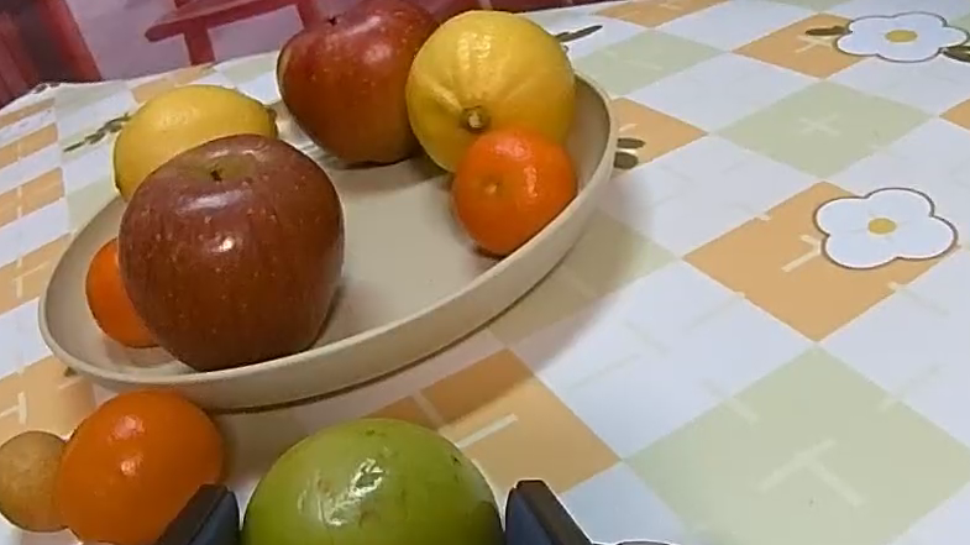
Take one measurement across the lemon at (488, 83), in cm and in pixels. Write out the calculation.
Actual span: about 5.3 cm
Endpoints: (406, 105), (569, 62)
Apparent span = sqrt((569 - 406)^2 + (105 - 62)^2) = 169 px
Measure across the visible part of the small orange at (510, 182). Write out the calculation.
Actual span: about 3.4 cm
Endpoints: (464, 229), (552, 141)
Apparent span = sqrt((552 - 464)^2 + (229 - 141)^2) = 124 px
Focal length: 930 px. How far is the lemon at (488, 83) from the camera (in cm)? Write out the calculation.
Depth = focal length * actual span / apparent span = 930 * 5.3 / 169 = 29.2 cm
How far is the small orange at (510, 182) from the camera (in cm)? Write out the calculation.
Depth = focal length * actual span / apparent span = 930 * 3.4 / 124 = 25.5 cm
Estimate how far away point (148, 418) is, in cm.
21.1
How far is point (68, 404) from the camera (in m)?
0.286
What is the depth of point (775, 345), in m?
0.201
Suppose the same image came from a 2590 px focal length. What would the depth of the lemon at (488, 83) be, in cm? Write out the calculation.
Depth = focal length * actual span / apparent span = 2590 * 5.3 / 169 = 81.2 cm
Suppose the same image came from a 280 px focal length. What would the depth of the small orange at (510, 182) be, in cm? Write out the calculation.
Depth = focal length * actual span / apparent span = 280 * 3.4 / 124 = 7.7 cm
